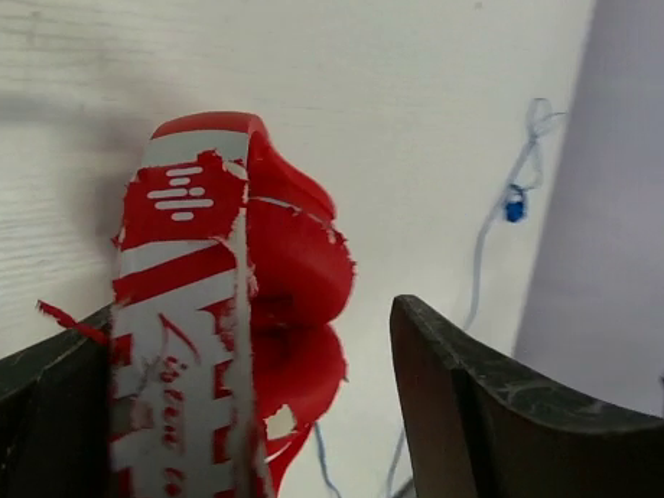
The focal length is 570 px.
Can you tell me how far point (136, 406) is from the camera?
0.098m

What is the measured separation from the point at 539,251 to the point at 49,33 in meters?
0.845

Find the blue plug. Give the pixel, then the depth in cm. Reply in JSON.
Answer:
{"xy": [514, 204], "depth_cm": 78.2}

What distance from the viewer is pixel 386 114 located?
1.343 ft

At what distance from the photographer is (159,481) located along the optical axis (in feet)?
0.313

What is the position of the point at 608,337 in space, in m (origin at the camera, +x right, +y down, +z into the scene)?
(0.417, 0.133, 0.885)

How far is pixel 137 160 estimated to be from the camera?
232mm

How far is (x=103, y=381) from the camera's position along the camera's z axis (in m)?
0.108

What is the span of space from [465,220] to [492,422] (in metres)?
0.567

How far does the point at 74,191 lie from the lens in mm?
210

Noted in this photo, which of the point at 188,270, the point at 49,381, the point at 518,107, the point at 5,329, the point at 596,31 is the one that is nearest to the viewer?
the point at 49,381

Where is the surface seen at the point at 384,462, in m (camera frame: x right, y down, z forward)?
(0.055, 0.225, 0.603)

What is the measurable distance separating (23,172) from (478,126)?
1.581 ft

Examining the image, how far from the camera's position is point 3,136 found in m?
0.182

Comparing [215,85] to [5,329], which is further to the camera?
[215,85]

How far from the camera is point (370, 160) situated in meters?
0.408

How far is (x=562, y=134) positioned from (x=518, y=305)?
284 millimetres

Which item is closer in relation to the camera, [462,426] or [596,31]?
[462,426]
